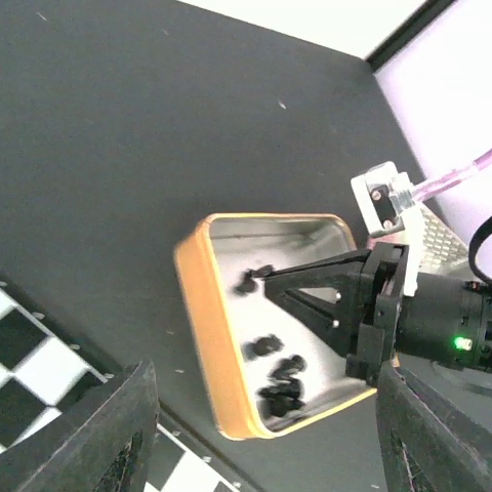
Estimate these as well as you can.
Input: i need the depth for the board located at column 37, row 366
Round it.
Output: about 26 cm
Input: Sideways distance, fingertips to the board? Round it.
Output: 15 cm left
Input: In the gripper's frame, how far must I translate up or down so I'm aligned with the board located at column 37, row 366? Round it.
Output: 11 cm down
